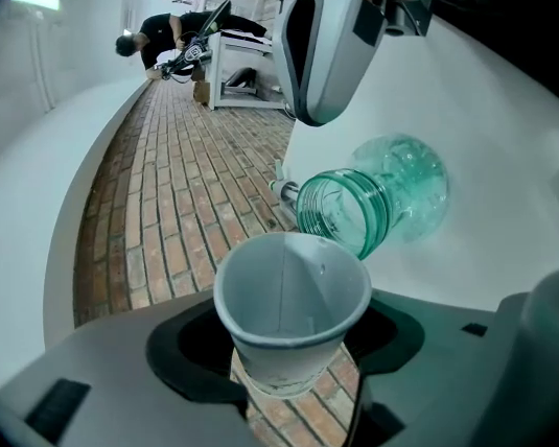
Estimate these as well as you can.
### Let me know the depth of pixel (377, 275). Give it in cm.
32.5 cm

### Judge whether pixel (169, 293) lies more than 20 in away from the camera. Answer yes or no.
no

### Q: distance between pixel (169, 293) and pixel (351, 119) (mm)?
559 mm

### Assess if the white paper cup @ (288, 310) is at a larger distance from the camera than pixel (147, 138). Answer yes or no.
no

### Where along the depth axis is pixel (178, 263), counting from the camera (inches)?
14.5 in

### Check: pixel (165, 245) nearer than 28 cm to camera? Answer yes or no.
no

